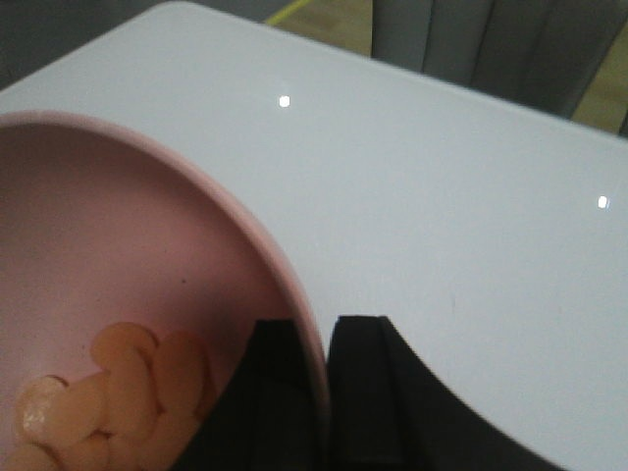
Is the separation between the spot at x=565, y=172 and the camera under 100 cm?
yes
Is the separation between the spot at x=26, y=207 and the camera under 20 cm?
yes
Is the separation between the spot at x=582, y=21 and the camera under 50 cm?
no
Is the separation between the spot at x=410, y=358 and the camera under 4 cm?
no
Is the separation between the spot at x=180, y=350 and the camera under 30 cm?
yes
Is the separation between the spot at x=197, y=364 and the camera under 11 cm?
no
